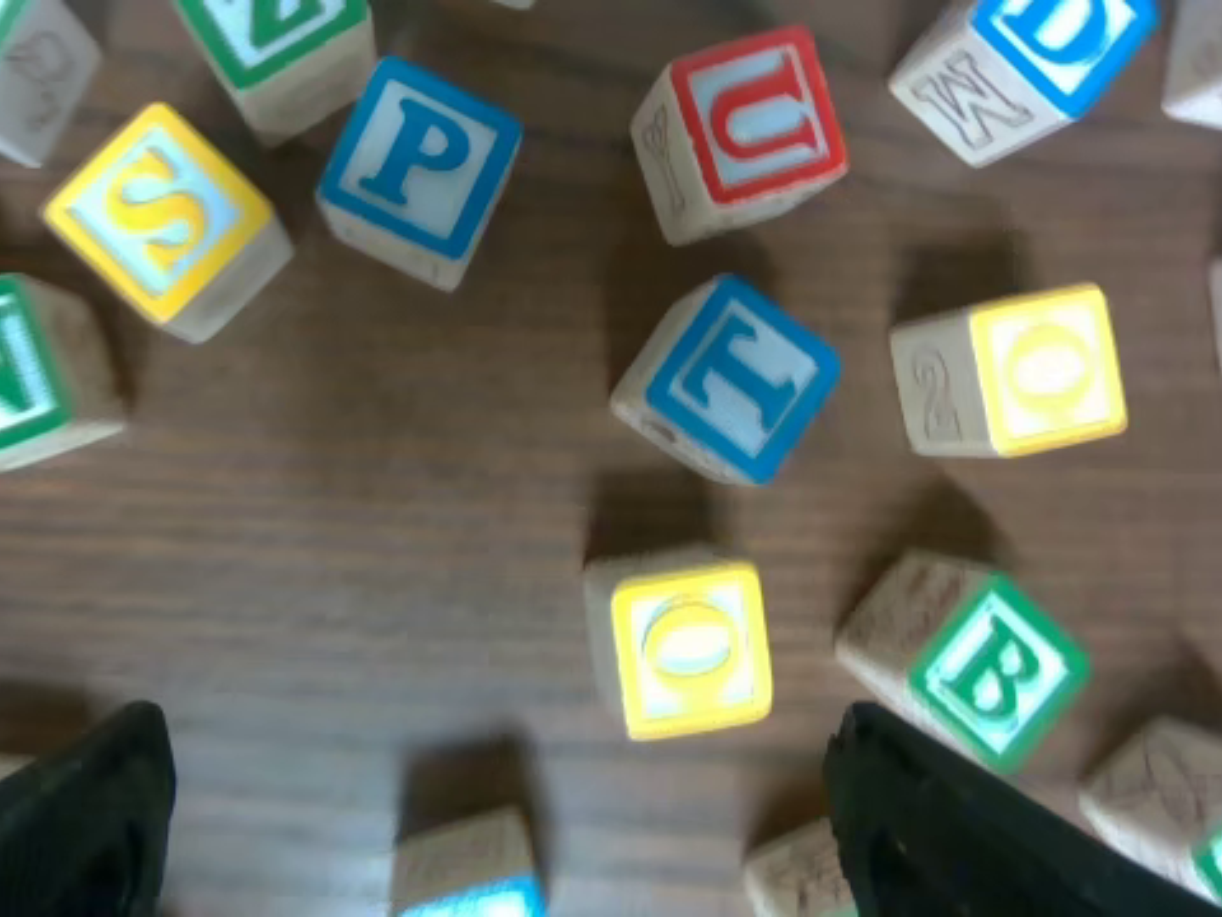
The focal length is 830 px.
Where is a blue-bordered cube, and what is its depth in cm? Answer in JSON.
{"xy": [418, 169], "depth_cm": 15.4}
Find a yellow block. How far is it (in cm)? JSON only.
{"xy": [159, 212], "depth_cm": 15.0}
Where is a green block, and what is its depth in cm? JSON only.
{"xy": [1001, 673], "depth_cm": 16.7}
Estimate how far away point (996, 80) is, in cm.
16.8
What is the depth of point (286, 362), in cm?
18.3
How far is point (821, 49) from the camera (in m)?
0.191
